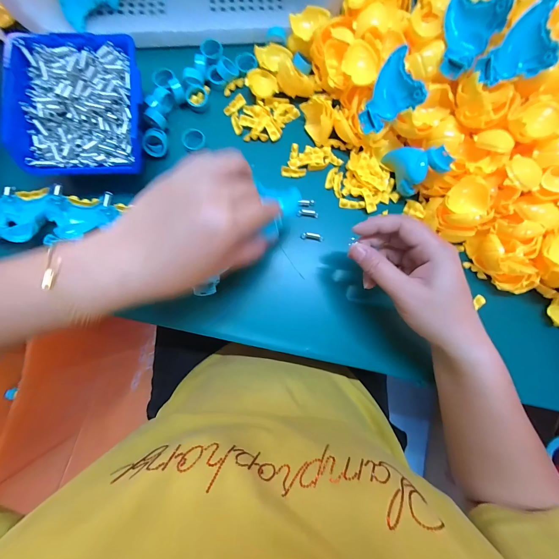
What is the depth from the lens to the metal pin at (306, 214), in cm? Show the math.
Edges: (297, 212), (318, 215)
True size across the line of sight ≈ 2.4 cm
Apparent size = sqrt((318 - 297)^2 + (215 - 212)^2) = 21 px
Focal length ≈ 280 px
Depth = focal length * true size / apparent size = 280 * 2.4 / 21 = 32.0 cm
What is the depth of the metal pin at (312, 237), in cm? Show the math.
Edges: (300, 235), (322, 238)
True size across the line of sight ≈ 2.6 cm
Apparent size = sqrt((322 - 300)^2 + (238 - 235)^2) = 22 px
Depth = focal length * true size / apparent size = 280 * 2.6 / 22 = 33.1 cm
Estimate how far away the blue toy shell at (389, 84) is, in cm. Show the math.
Edges: (360, 126), (424, 84)
True size across the line of sight ≈ 8.3 cm
Apparent size = sqrt((424 - 360)^2 + (126 - 84)^2) = 77 px
Depth = focal length * true size / apparent size = 280 * 8.3 / 77 = 30.2 cm
